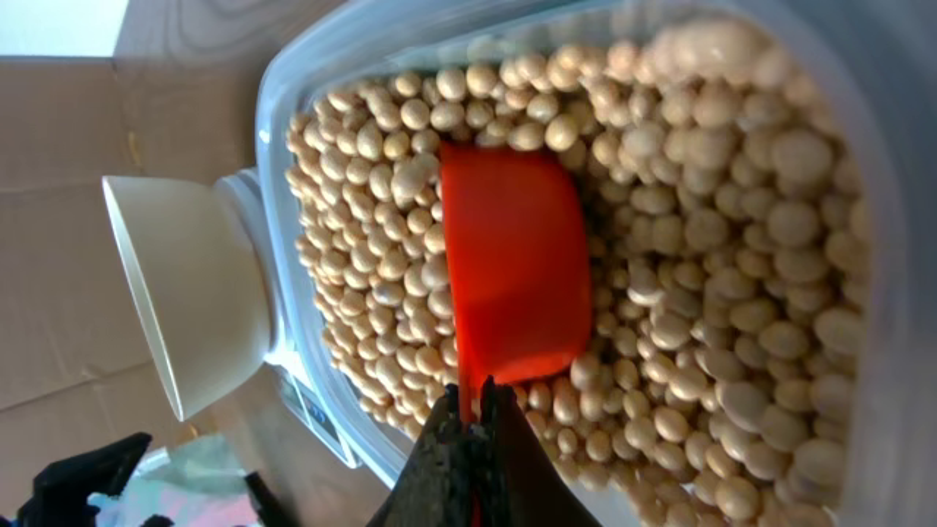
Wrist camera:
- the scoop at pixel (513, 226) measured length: 0.048 metres
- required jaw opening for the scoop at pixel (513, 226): 0.027 metres
